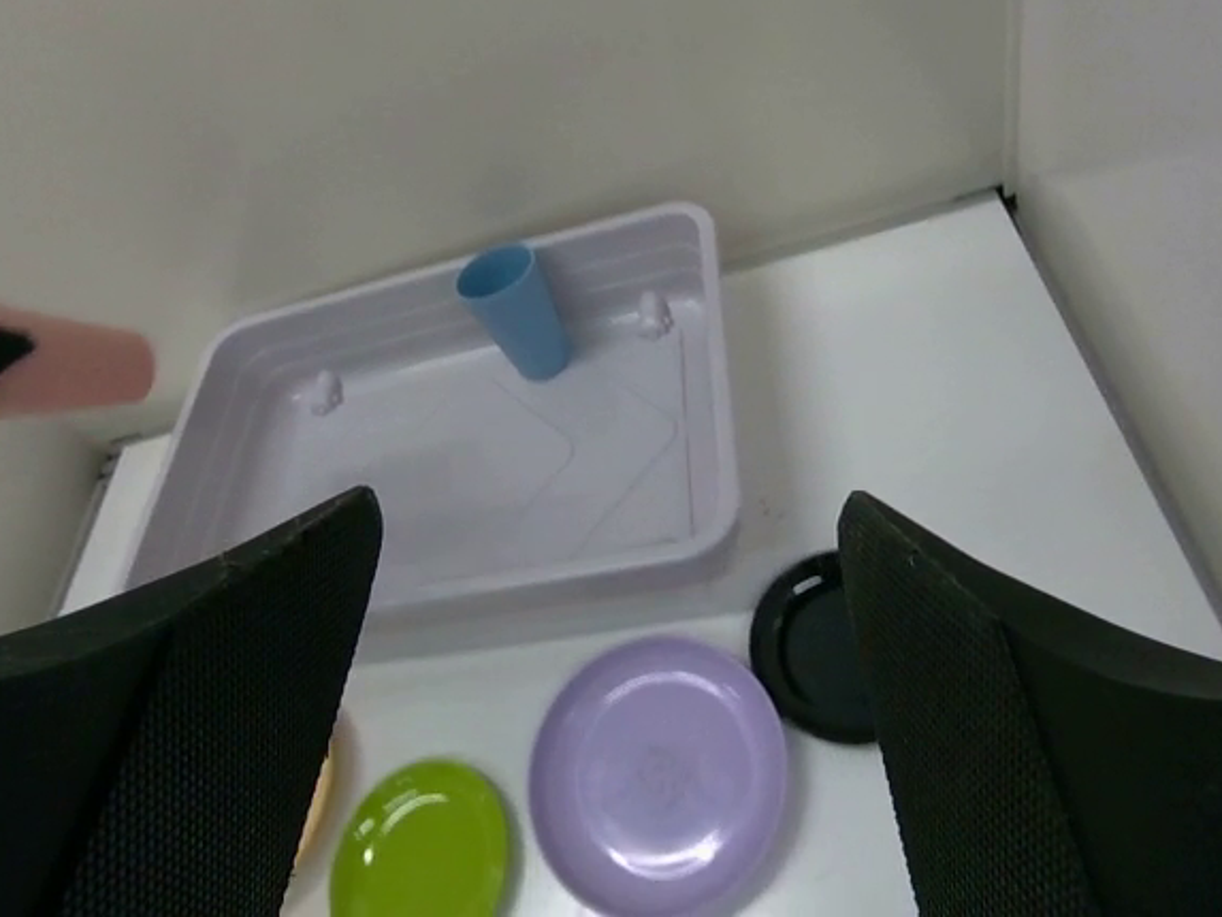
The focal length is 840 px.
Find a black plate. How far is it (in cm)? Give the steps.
Location: (802, 645)
Opposite edges: (785, 573), (822, 737)
Apparent size = sqrt((822 - 785)**2 + (737 - 573)**2) = 168 px
Physical size ~ 12.7 cm
Distance from the camera = focal length * physical size / apparent size = 840 * 12.7 / 168 = 63.5 cm
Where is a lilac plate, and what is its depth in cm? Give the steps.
Location: (660, 747)
Opposite edges: (529, 777), (785, 777)
Apparent size = 785 - 529 = 256 px
Physical size ~ 19.4 cm
Distance from the camera = focal length * physical size / apparent size = 840 * 19.4 / 256 = 63.7 cm
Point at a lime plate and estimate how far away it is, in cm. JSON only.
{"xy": [423, 841], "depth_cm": 65.1}
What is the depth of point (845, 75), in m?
0.766
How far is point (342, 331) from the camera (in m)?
0.952
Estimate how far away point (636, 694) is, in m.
0.669
